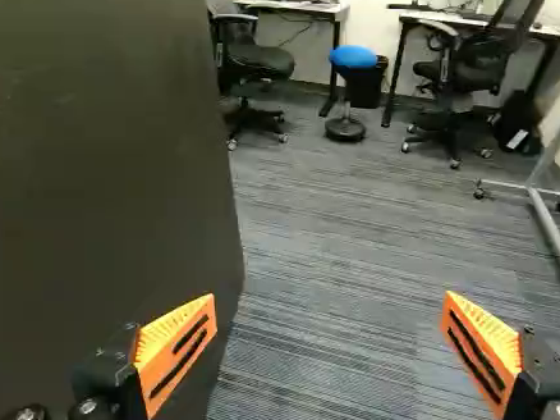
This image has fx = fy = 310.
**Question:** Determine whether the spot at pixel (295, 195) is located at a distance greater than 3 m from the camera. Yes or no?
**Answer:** no

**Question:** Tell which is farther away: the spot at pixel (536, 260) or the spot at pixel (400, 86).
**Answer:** spot at pixel (400, 86)

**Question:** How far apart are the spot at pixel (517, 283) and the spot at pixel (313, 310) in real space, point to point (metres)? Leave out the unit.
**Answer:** 0.92

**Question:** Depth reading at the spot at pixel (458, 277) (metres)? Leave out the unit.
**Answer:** 1.23

